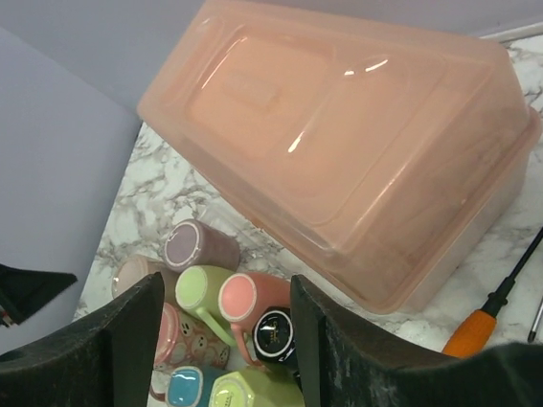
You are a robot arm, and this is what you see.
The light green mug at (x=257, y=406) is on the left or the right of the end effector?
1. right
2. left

1

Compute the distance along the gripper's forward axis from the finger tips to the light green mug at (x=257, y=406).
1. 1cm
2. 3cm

2

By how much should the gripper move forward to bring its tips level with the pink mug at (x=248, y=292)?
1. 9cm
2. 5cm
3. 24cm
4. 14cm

4

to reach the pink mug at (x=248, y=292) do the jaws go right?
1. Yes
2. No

1

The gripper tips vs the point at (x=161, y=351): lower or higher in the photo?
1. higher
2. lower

1

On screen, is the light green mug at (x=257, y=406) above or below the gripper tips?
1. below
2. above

1

